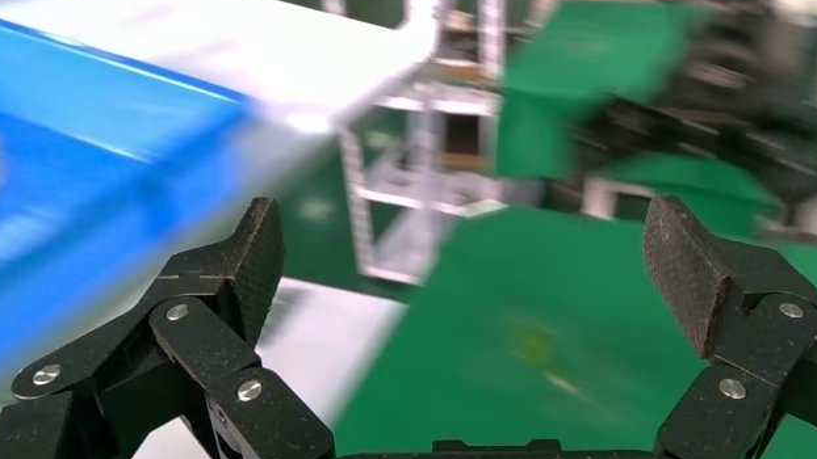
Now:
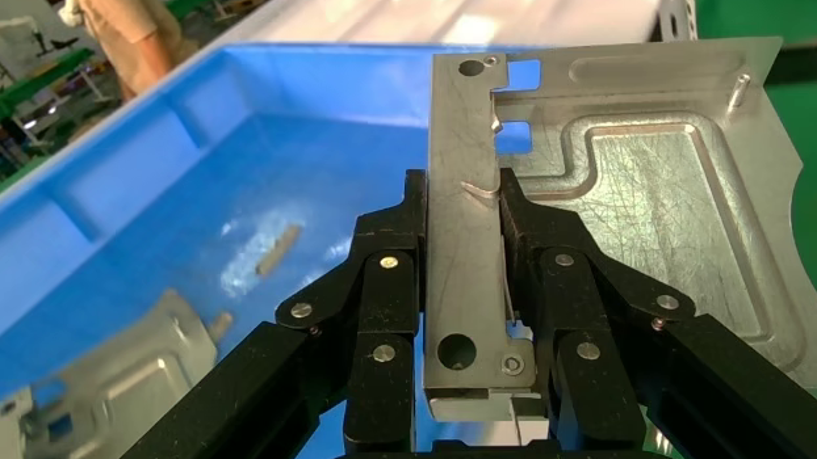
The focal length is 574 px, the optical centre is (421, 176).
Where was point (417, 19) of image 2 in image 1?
[163, 38]
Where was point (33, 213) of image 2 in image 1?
out of view
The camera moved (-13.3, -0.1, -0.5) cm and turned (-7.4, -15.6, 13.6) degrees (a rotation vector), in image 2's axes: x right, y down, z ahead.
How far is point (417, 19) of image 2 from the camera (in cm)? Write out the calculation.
Match in image 1: (163, 38)
Lens distortion: small
With the camera's turn undone = (163, 38) rotated by (7.4, 15.6, -13.6) degrees = (296, 17)
Disparity in x = 296 - 417 = -121 px
Pixels from centre = 296 - 421 = -125 px
Depth = (focal length · move right - pixels from centre · move ahead) / disparity = (574 · (-13.3) - (-125) · (-0.5)) / (-121) = (-7634.2 - 62.5) / (-121) = -7696.7 / (-121) = 63.6 cm
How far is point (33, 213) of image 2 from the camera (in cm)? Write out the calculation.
Match in image 1: out of view, so can't triangulate
Depth ≈ 41.2 cm
